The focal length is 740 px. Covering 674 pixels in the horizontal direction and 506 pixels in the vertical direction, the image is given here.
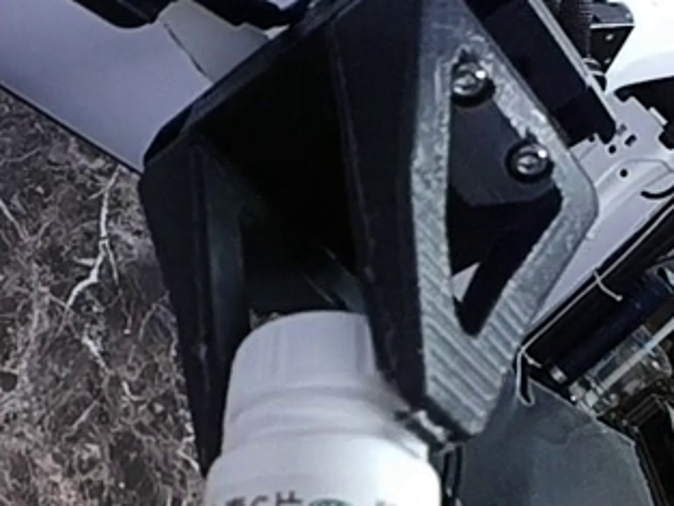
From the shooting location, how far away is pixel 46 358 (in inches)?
17.76

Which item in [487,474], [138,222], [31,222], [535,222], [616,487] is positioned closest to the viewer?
[535,222]

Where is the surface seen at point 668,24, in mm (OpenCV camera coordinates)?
(161, -107, 319)

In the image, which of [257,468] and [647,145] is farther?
[647,145]

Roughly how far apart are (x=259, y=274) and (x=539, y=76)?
0.244 ft

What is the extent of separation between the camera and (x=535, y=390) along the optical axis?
2.897 feet

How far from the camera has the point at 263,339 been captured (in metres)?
0.108

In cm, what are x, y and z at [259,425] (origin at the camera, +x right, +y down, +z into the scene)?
(-1.0, 2.3, 9.5)

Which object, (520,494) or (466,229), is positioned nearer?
(466,229)

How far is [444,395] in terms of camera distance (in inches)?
3.84

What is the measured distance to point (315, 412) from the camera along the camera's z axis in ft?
0.310

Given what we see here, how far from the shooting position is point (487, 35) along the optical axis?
141mm

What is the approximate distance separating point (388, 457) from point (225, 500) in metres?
0.021

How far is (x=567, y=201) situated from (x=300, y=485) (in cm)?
8.5

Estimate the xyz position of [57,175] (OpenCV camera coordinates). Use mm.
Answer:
(-234, -63, 585)

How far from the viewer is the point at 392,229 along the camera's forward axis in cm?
10.6

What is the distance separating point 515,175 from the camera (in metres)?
0.141

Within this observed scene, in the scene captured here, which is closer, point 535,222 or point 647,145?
point 535,222

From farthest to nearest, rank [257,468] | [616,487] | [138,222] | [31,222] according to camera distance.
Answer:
[616,487] > [138,222] > [31,222] > [257,468]

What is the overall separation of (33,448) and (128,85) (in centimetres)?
40.6

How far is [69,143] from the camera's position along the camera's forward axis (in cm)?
62.4

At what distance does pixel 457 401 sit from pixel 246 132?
0.266ft

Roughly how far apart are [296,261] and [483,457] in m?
0.599
